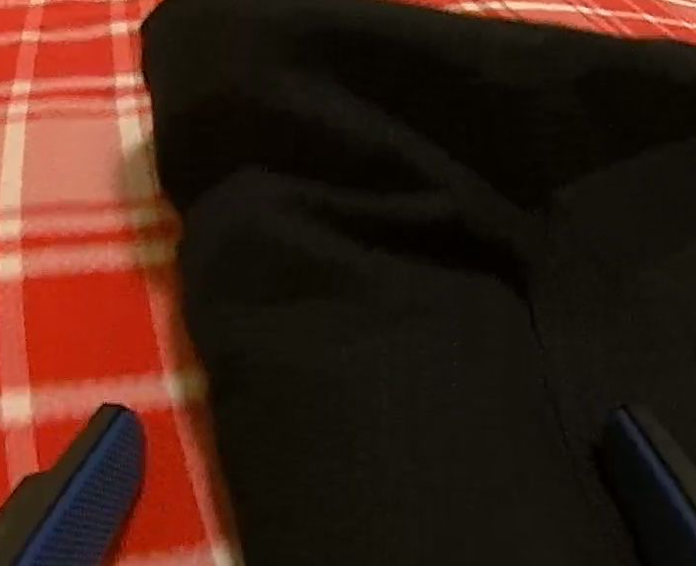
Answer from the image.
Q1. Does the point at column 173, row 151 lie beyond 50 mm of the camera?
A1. Yes.

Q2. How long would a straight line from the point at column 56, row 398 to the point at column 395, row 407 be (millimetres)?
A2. 75 mm.

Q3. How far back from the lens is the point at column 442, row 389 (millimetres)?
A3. 108 mm.

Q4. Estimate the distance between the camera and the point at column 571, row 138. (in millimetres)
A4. 139 mm.

